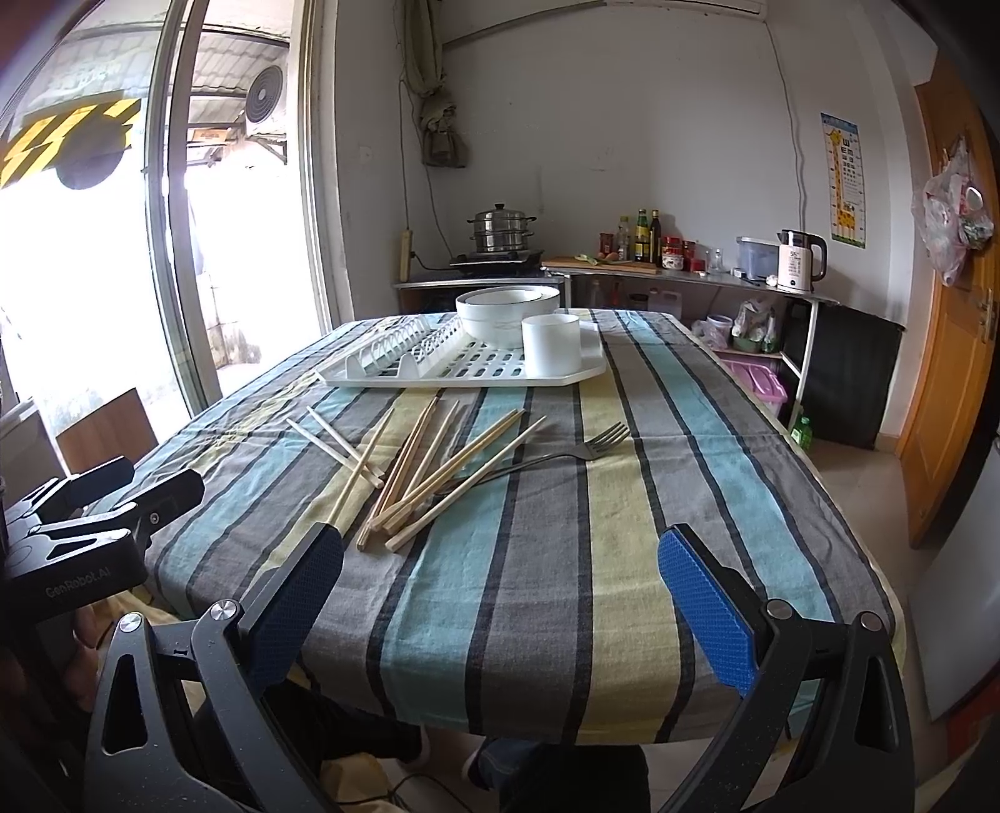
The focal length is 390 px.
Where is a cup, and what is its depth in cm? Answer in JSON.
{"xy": [550, 334], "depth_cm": 40.9}
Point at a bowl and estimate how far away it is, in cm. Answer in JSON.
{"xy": [491, 314], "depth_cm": 49.9}
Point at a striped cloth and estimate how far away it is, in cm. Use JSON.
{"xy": [525, 616], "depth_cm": 17.7}
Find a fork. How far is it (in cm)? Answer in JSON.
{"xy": [612, 436], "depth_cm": 32.9}
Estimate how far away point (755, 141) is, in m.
1.115
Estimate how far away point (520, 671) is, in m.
0.150
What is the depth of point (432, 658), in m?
0.157
